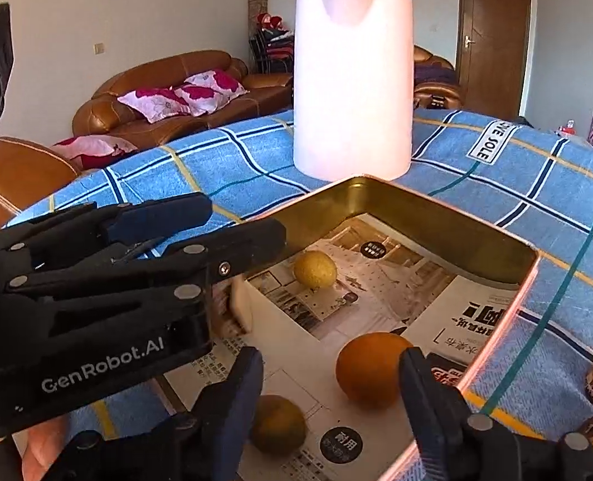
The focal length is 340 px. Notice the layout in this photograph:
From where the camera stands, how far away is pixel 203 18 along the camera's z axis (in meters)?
3.026

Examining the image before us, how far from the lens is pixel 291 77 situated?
10.733ft

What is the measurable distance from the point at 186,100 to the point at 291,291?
2.436m

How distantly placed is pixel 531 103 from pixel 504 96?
386mm

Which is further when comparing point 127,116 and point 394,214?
point 127,116

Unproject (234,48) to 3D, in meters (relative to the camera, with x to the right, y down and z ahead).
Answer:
(-0.781, -2.297, 3.583)

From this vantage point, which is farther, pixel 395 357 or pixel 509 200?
pixel 509 200

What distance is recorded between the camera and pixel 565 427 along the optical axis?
11.4 centimetres

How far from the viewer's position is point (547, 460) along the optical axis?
0.052 meters

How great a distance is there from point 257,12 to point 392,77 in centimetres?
432.3

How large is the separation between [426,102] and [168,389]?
3.235m

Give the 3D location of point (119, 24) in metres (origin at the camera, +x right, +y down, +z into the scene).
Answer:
(-1.527, -1.834, 2.181)

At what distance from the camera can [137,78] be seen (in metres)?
2.220

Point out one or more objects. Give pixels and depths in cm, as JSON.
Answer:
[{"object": "greenish-brown fruit", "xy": [277, 425], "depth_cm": 12.7}]

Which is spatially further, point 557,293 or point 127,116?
point 127,116

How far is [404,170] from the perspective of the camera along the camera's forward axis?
367mm

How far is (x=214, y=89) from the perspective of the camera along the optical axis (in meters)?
2.550

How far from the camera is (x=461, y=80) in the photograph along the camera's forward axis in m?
3.487
